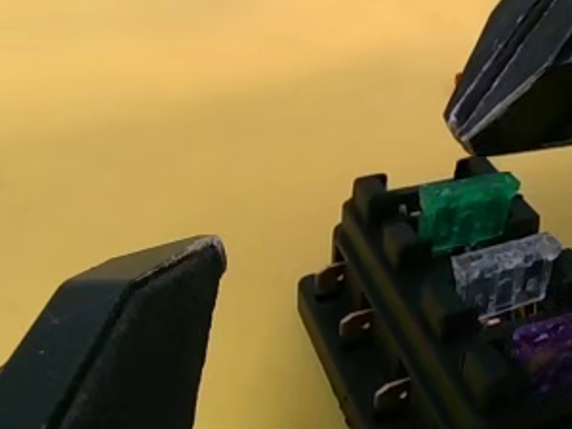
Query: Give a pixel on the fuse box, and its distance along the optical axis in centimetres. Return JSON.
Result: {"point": [477, 376], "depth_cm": 10.6}
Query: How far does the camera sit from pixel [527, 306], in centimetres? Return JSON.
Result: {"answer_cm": 12.4}
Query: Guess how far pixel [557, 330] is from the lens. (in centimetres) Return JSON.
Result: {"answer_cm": 10.5}
